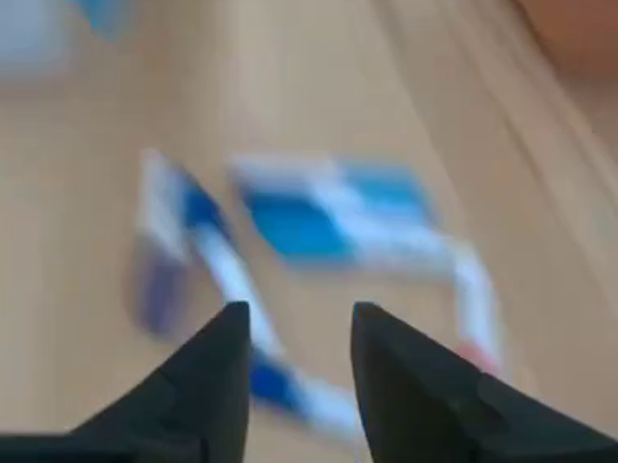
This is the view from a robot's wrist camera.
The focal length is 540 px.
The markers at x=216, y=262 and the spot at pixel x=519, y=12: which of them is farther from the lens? the spot at pixel x=519, y=12
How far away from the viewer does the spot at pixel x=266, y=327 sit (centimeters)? 22.4 cm
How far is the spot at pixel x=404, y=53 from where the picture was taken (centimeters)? 35.6 cm
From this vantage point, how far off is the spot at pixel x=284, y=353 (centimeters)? 21.9 cm
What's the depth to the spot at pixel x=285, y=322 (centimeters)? 22.8 cm
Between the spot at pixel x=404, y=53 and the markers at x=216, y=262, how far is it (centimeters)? 20.2 cm
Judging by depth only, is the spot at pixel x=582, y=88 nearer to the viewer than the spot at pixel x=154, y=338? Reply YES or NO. NO
